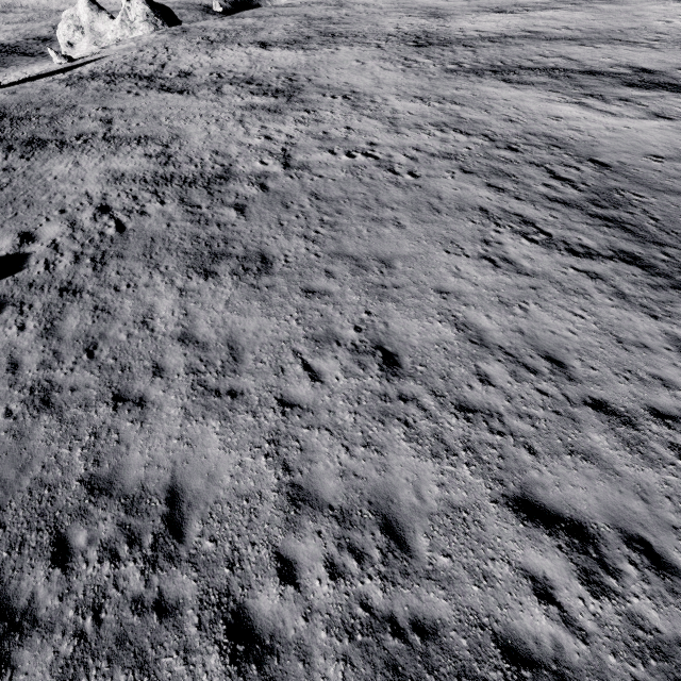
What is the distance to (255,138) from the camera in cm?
2028

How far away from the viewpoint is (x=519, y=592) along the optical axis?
17.7 ft

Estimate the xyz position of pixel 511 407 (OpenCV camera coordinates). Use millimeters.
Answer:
(3846, 1498, 7668)

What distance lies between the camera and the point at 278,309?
10.3 m

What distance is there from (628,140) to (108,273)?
2481cm

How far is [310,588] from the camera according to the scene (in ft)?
18.3

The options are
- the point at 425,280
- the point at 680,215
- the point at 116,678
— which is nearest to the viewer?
the point at 116,678

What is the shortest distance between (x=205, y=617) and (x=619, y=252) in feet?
48.6

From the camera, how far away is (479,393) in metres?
7.96

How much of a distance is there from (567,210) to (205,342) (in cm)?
1412

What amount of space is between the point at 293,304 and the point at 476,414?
5.94 metres

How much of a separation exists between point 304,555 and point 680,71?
40.5 meters

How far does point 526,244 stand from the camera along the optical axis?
11.9 meters

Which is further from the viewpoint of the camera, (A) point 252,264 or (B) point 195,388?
(A) point 252,264

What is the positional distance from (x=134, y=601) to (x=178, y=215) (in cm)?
1354

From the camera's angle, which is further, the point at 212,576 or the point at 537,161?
the point at 537,161

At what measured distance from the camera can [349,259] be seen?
11812 mm

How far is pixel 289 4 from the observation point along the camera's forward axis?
236 ft

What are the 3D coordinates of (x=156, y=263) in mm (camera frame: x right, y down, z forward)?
(-6570, -2761, 12188)

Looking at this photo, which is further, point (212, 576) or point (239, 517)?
point (239, 517)

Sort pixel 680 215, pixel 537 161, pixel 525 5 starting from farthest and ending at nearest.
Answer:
pixel 525 5
pixel 537 161
pixel 680 215

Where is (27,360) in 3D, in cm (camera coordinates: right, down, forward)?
(-861, 54, 935)

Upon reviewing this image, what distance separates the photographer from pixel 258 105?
24.9 m
